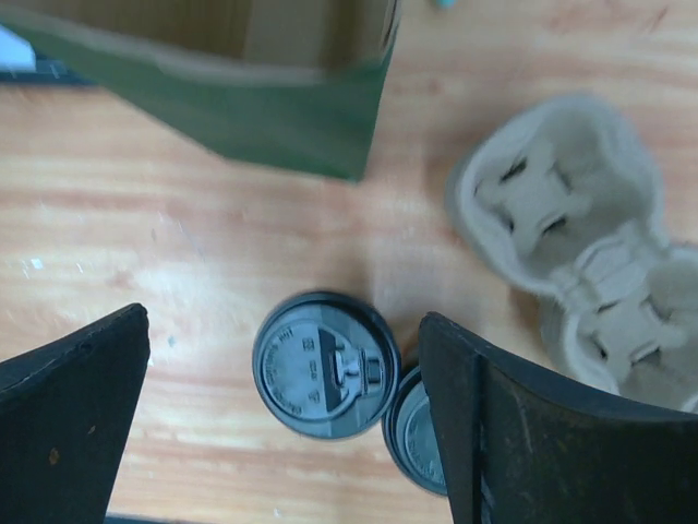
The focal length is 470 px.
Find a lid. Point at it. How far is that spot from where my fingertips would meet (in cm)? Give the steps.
Where the fingertips would meet: pixel (282, 316), depth ≈ 14.9 cm
Lid: pixel (326, 349), depth ≈ 26.7 cm
Ahead = object depth − fingertip depth = 26.7 − 14.9 = 11.8 cm
Right of the fingertips ≈ 2.1 cm
Down from the fingertips ≈ 3.4 cm
Distance = √(ahead² + right² + down²) = √(11.8² + 2.1² + 3.4²) = 12.5 cm
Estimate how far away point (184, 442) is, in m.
0.391
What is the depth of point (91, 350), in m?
0.109
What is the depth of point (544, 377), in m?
0.089
